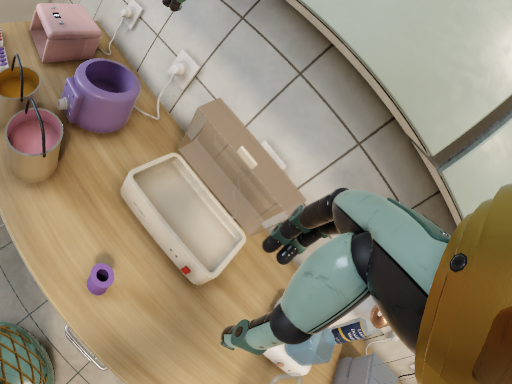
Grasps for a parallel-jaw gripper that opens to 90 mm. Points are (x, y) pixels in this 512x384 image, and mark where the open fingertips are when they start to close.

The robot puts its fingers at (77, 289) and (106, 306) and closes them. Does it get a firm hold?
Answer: No

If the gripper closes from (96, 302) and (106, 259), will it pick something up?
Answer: Yes

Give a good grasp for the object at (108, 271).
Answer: [[83, 269], [115, 291]]

